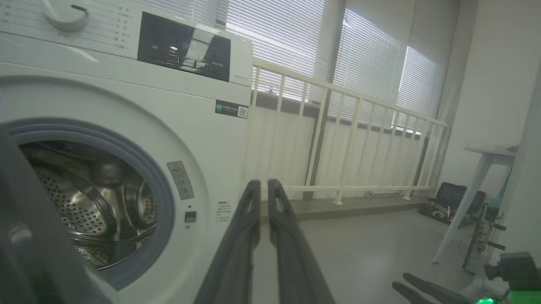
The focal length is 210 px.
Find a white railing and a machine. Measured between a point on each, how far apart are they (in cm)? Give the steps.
White railing: at (387, 158), depth ≈ 223.7 cm
Machine: at (127, 78), depth ≈ 32.1 cm
Gap across the image ≈ 149.0 cm
Depth gap = 223.7 - 32.1 = 191.6 cm
Distance = sqrt(gap across the image^2 + depth gap^2) = sqrt(149.0^2 + 191.6^2) = 242.7 cm
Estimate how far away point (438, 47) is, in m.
2.45
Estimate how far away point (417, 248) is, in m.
1.46
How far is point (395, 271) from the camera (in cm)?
114.0
